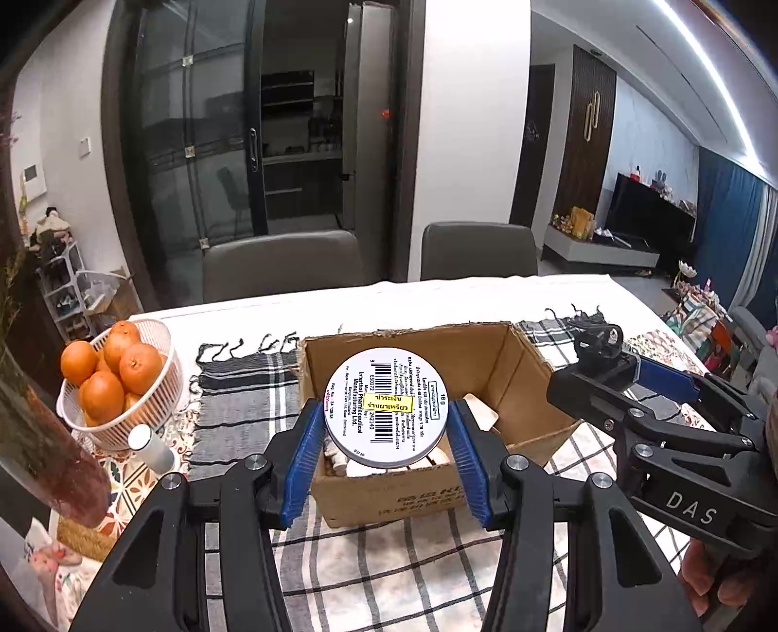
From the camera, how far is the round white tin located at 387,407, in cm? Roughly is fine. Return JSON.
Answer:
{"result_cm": 11}
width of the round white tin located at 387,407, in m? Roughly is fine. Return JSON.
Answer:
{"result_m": 0.05}
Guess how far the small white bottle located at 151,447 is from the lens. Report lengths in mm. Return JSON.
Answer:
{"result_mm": 253}
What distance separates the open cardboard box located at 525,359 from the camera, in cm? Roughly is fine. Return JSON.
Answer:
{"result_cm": 30}
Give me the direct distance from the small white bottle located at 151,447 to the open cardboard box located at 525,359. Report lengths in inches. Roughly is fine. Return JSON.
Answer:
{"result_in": 17}
